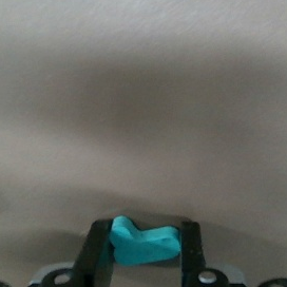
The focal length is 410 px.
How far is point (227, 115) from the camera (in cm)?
15.2
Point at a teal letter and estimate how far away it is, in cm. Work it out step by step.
Location: (142, 242)
Edges: (110, 240), (180, 240)
Span in pixels = 180 - 110 = 70 px
Real span: about 2.6 cm
Distance from the camera = focal length * real span / span in pixels = 410 * 2.6 / 70 = 15.2 cm
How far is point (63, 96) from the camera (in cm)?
14.8
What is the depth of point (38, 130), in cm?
15.0
